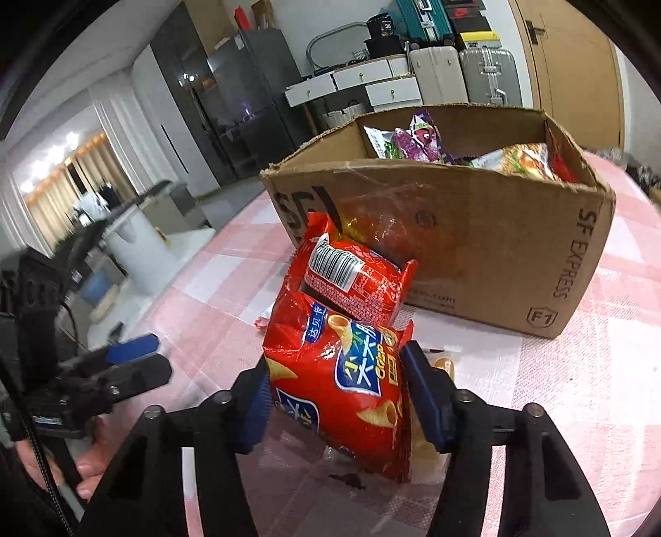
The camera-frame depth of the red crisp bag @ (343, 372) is 0.093 m.
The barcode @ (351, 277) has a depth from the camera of 0.119 m.
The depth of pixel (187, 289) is 0.308 m.
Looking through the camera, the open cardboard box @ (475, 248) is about 0.104 m away.
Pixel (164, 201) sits 1.087 m from the camera.
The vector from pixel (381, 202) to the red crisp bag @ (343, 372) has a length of 0.077 m.
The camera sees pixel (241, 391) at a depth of 0.082 m.
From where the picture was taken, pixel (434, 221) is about 0.105 m away.
